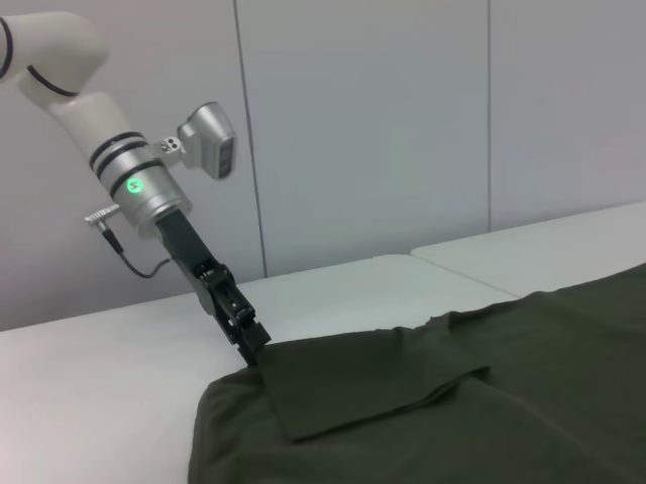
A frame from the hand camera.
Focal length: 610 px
By what amount is the spot at 137,261 deeper than the spot at 276,314?

0.125 m.

How far does the camera sit from the spot at 576,172?

1.088 m.

What is the distance between the camera and the spot at 240,326?

0.565 m.

Range to the spot at 138,173?

0.562 m.

the depth at the spot at 240,112?

0.857 m.

Straight-line distance, the spot at 240,112 to the spot at 576,172?

0.609 m.

Estimate the real-world distance between the spot at 240,326 and the spot at 138,173.

0.168 m.

